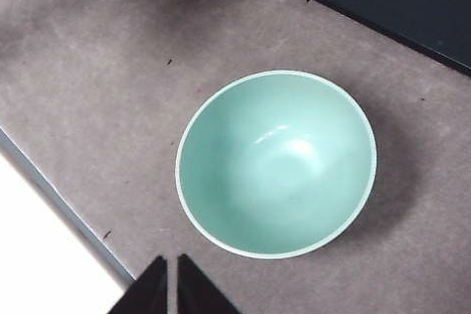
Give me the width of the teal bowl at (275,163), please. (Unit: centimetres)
About 11.6 centimetres.
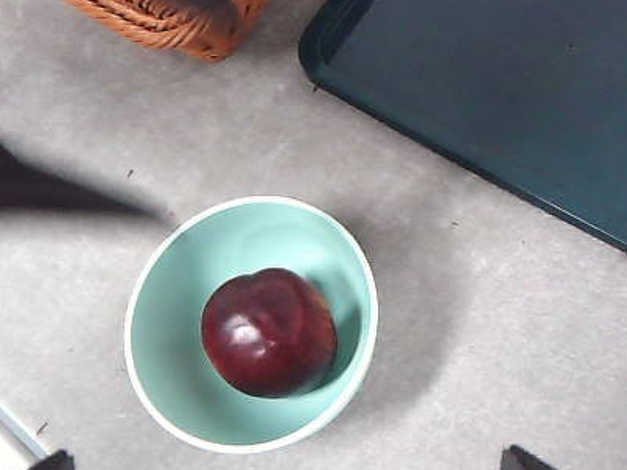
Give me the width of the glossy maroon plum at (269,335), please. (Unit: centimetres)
About 6.0 centimetres.
